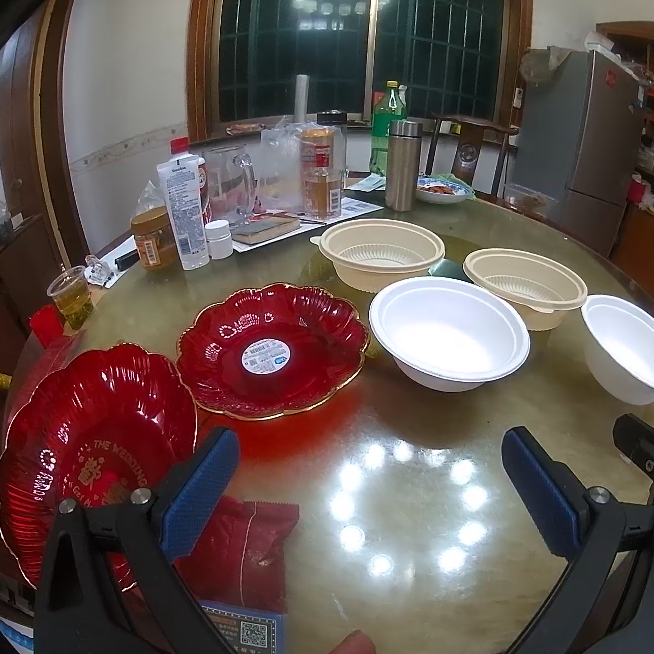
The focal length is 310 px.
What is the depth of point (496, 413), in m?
0.27
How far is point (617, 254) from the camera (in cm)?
153.6
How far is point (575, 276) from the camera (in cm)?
30.8
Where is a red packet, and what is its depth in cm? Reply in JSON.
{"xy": [247, 547], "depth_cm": 14.8}
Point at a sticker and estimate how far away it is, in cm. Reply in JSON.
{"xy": [272, 349], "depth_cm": 26.9}
